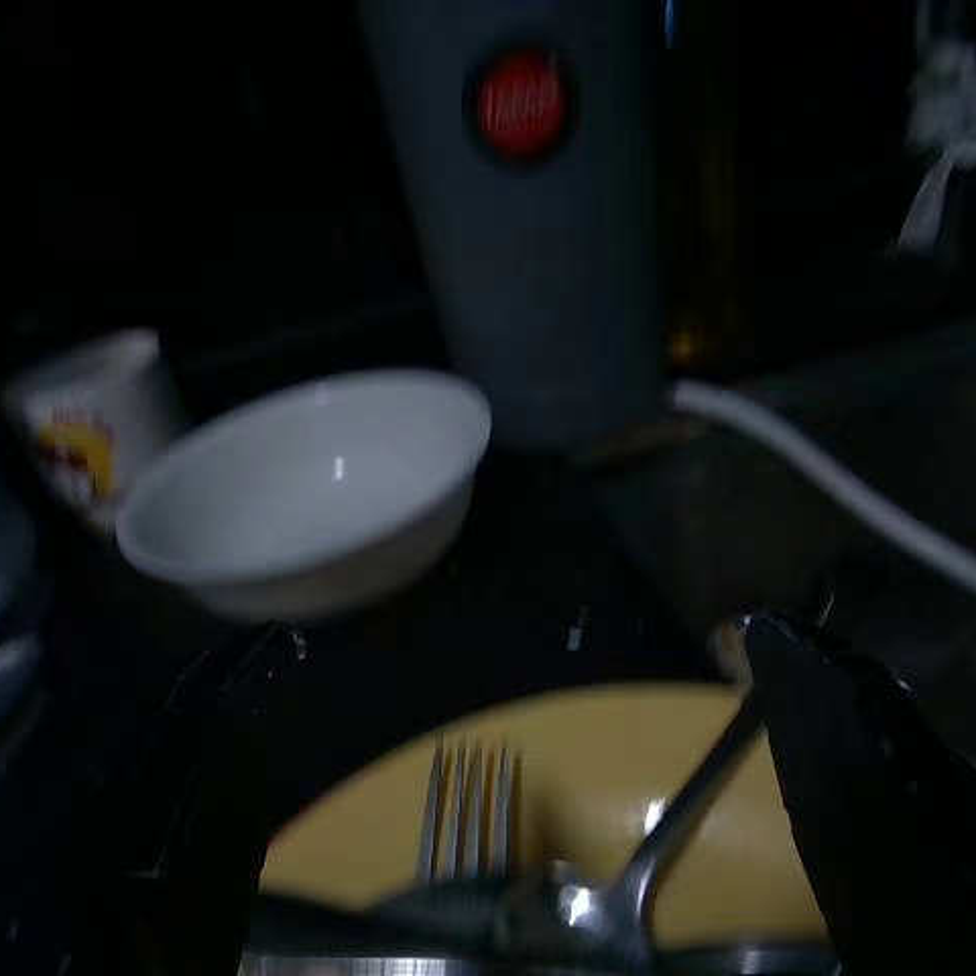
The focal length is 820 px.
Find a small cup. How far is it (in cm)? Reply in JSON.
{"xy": [98, 411], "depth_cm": 38.1}
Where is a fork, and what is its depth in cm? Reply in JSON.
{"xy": [468, 818], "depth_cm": 20.0}
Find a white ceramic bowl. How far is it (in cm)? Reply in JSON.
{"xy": [324, 493], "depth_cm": 36.9}
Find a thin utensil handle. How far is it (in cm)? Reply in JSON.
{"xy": [631, 889], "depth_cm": 17.5}
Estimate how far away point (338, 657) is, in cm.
28.8
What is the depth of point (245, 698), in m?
0.09
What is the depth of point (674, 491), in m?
0.41
